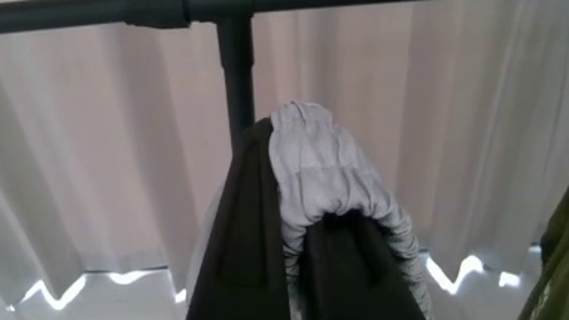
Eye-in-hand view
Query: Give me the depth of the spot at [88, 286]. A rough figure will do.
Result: 142 cm
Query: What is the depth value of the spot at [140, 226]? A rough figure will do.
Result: 134 cm
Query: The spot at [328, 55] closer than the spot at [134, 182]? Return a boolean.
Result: True
